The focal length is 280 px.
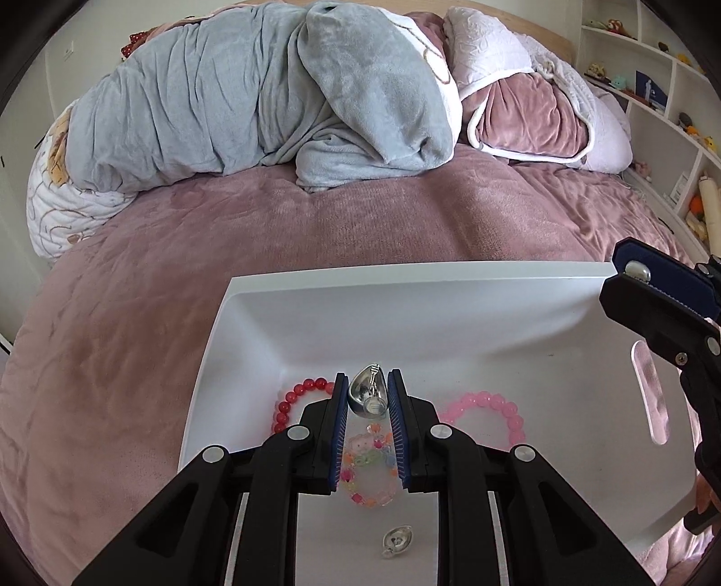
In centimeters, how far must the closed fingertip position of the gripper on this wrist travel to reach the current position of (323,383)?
9.8

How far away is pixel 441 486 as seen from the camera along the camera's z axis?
2.57 inches

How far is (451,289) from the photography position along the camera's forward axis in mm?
148

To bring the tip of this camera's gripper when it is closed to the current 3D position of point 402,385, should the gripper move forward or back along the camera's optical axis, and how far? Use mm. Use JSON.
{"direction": "back", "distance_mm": 23}

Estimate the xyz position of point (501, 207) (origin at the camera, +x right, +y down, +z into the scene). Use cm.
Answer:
(17.9, -13.5, 30.9)

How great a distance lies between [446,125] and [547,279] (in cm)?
32.8

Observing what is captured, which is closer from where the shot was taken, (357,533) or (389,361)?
(357,533)

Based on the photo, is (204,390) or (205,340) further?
(205,340)

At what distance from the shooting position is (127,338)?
0.847 ft

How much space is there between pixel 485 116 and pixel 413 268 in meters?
0.519

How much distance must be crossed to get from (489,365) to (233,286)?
0.664 feet

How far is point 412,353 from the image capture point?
21.2 cm

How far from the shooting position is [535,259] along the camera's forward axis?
258mm

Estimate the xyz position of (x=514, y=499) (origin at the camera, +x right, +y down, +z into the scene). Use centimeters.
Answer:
(4.0, 5.0, 5.3)

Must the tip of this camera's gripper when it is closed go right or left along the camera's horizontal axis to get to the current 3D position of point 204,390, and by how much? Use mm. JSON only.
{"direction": "left", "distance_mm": 83}

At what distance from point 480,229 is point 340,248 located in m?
0.164

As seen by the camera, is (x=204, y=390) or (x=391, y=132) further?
(x=391, y=132)

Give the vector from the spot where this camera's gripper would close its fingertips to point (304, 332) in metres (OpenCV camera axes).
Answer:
(-0.040, -0.020, 0.058)

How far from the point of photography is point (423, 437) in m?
0.078

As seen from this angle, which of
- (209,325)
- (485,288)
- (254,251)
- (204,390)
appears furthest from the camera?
(254,251)

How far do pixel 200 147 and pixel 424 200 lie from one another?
44.8 cm

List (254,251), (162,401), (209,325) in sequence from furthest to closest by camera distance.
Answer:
(254,251)
(209,325)
(162,401)

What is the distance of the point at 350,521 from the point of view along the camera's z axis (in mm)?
156

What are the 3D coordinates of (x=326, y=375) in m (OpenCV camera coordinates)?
(-0.030, 0.053, 0.225)

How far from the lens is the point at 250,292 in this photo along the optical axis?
157 mm

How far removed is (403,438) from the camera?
0.078 meters

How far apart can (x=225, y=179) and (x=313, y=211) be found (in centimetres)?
28.1
